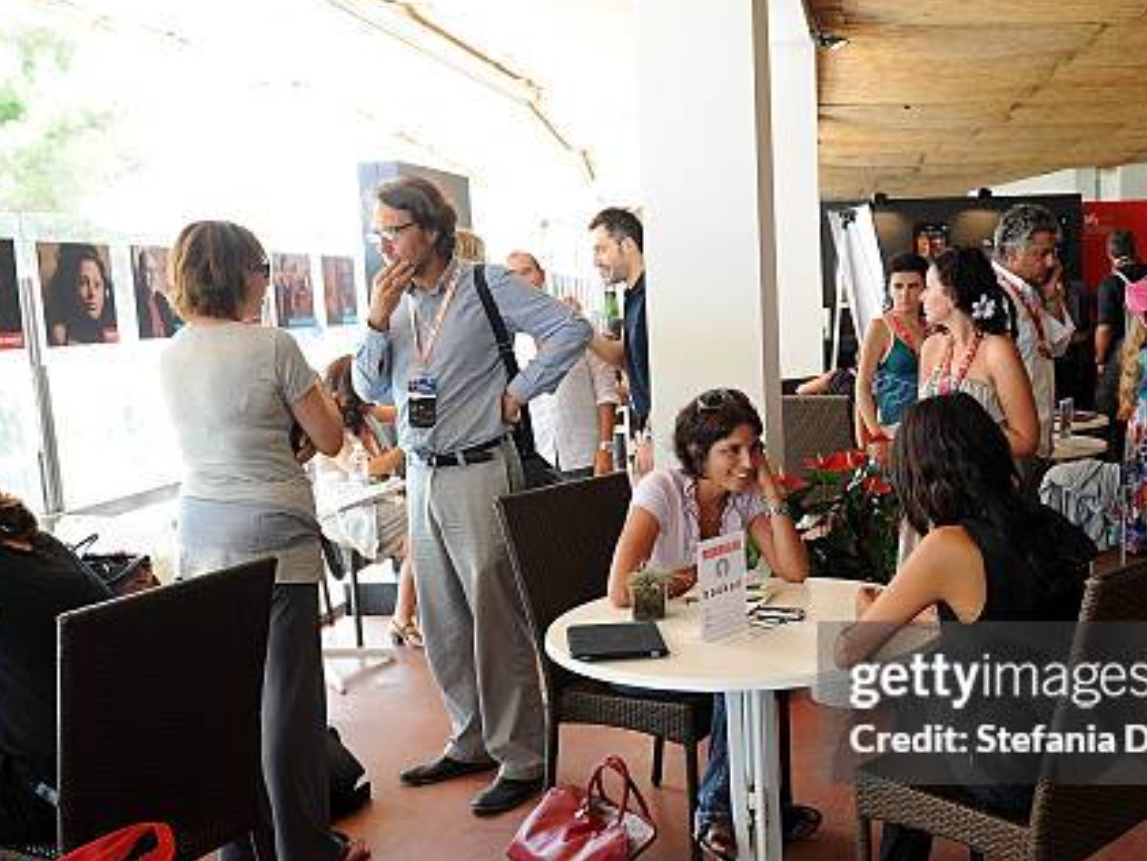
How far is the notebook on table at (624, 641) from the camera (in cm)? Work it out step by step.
Endpoints: (567, 644), (664, 639)
Actual size ≈ 19.1 cm
Size in the image = √((664 - 567)² + (644 - 639)²) = 97 px
Focal length ≈ 1330 px
Depth = focal length · actual size / size in the image = 1330 · 19.1 / 97 = 261.9 cm
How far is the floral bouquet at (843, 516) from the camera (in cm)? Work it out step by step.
Endpoints: (847, 451), (848, 580)
Actual size ≈ 33.4 cm
Size in the image = √((848 - 847)² + (580 - 451)²) = 129 px
Depth = focal length · actual size / size in the image = 1330 · 33.4 / 129 = 344.4 cm
